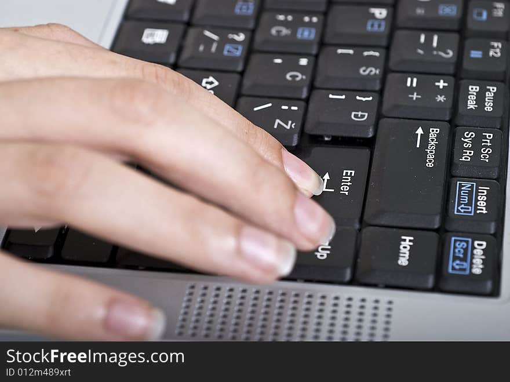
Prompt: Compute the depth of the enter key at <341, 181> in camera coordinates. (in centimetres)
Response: 29.9 centimetres

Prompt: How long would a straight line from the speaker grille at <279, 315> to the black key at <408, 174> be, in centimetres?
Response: 5.5 centimetres

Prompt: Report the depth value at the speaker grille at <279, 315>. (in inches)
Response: 10.9 inches

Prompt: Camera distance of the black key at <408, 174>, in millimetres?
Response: 296 millimetres

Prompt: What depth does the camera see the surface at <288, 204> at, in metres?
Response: 0.267 metres

